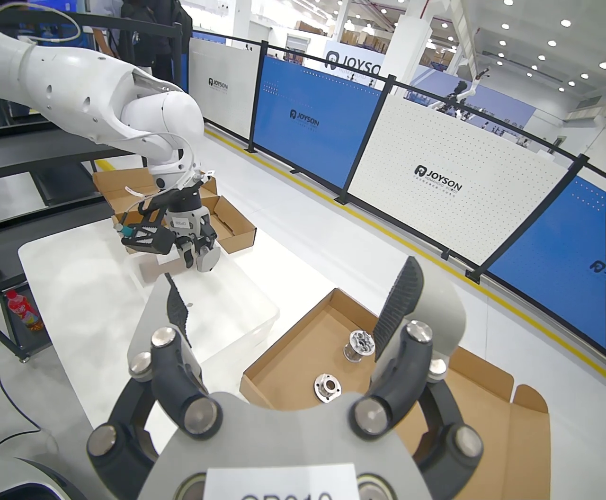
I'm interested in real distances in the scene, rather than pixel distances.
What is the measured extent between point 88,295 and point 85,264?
0.099 meters

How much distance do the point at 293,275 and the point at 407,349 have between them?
0.587 metres

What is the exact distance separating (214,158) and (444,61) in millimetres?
4554

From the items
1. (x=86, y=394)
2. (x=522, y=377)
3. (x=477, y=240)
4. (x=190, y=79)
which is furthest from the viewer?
(x=190, y=79)

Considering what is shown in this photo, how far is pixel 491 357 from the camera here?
1.287 metres

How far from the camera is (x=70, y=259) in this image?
1.754ft

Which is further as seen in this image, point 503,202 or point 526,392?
point 503,202

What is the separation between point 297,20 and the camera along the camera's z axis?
4060mm

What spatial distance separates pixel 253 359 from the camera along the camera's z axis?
1.512ft

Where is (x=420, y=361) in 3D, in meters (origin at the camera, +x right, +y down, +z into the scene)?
(0.039, 0.034, 0.071)

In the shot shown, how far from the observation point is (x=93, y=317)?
448mm

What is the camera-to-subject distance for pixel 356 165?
203.8 cm

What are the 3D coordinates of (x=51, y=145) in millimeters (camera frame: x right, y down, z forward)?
(-785, -349, 674)

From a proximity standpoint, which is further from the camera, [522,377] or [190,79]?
[190,79]

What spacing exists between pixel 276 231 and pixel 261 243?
103.9 cm

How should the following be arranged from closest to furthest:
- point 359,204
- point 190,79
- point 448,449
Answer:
point 448,449
point 359,204
point 190,79

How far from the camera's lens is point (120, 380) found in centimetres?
38.6

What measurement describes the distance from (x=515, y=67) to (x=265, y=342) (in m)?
6.282

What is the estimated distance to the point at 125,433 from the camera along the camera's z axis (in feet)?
0.217

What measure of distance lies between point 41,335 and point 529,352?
260.6 cm

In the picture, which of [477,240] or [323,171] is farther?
[323,171]

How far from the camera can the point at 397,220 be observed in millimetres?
2002

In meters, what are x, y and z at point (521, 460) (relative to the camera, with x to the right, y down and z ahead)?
(0.381, 0.348, 0.334)
